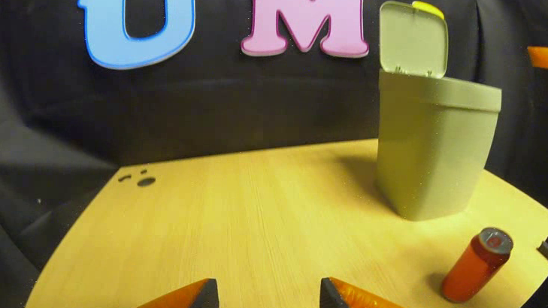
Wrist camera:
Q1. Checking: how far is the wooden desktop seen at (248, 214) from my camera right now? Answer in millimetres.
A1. Roughly 438 millimeters.

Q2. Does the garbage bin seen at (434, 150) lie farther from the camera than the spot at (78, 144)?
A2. No.

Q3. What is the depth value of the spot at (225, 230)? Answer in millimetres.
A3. Roughly 393 millimeters.

